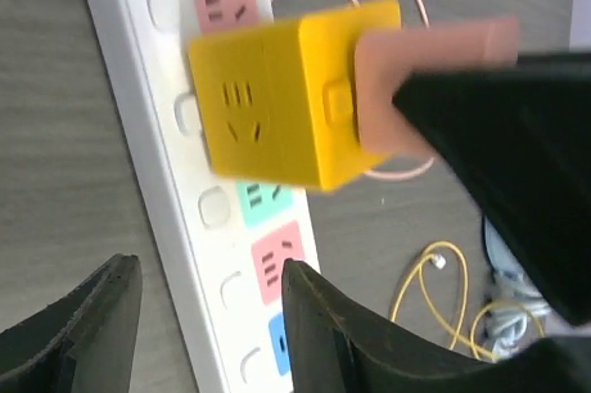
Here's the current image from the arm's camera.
Right now, the long white socket strip near <217, 258> is 7.5 centimeters from the gripper tips.
To center on the yellow block adapter near <275, 81>, the arm must translate right.
The forward distance from the fingertips along the approach axis to the yellow block adapter near <275, 81> is 5.8 centimeters.
